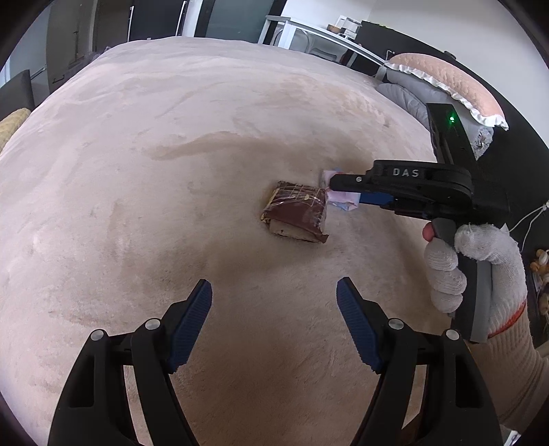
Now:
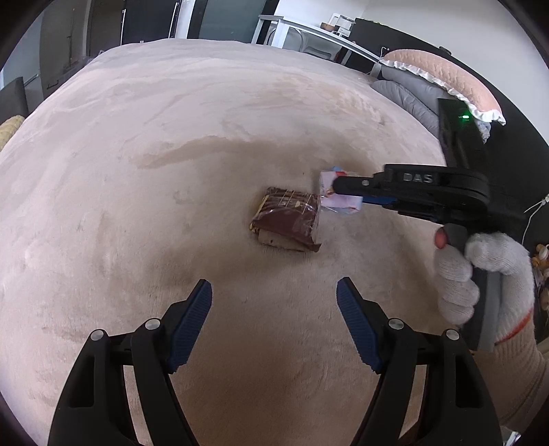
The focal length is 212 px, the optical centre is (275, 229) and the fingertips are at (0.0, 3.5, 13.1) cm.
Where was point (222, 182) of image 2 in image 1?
[234, 175]
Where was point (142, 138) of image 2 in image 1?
[155, 131]
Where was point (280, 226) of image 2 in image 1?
[291, 217]
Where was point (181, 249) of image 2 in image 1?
[194, 238]
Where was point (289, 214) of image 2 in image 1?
[299, 206]
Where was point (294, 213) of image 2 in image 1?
[303, 205]
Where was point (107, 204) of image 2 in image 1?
[120, 192]
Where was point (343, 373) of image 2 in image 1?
[349, 360]
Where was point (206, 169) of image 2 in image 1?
[218, 163]
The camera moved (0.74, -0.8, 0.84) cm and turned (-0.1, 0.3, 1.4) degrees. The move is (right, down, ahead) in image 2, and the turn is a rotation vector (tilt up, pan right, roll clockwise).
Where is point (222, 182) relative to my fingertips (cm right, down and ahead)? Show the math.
In image 1: (234, 175)
Lens distortion: small
Without the rotation = (234, 175) rotated by (0.1, -0.3, -1.4) degrees = (232, 176)
Disparity in x = 232 - 222 = 10 px
Pixels from centre = 232 - 275 = -43 px
Depth = (focal length * move right - pixels from centre * move ahead) / disparity = (212 * 0.74 - (-43) * 0.84) / 10 = (156.88 - (-36.12)) / 10 = 193 / 10 = 19.3 cm
Right of the camera: about -5.1 cm
Down from the camera: about -4.4 cm
From the fingertips = (right, down, depth) - fingertips = (-5.1, -4.4, 19.3) - (0.0, 3.5, 13.1) = (-5.1, -7.9, 6.2) cm
Between the fingers? no
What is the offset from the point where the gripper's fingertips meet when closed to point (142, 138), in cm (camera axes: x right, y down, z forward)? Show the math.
In image 1: (155, 131)
Lens distortion: too large to triangulate
Estimated depth: about 19.7 cm
Right of the camera: about -15.7 cm
Down from the camera: about -10.7 cm
From the fingertips = (right, down, depth) - fingertips = (-15.7, -10.7, 19.7) - (0.0, 3.5, 13.1) = (-15.7, -14.2, 6.6) cm
Between the fingers? no
